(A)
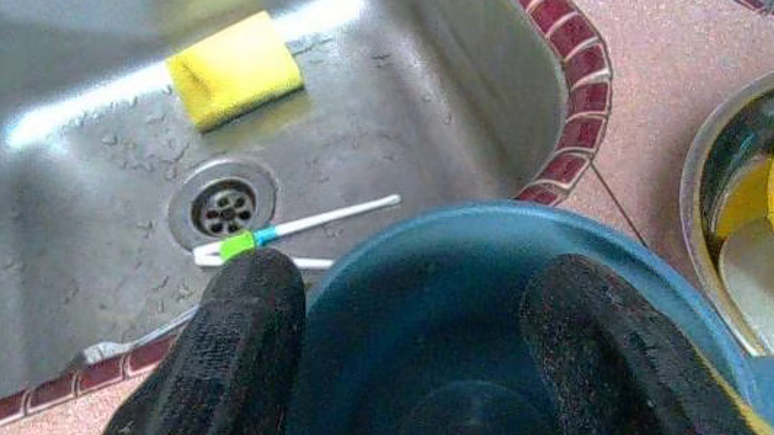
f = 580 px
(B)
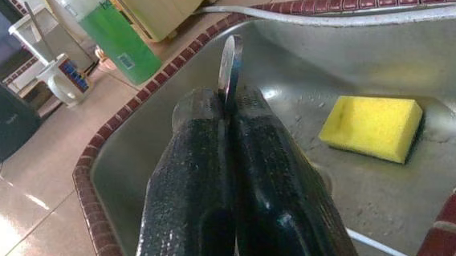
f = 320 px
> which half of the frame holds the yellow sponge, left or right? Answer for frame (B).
right
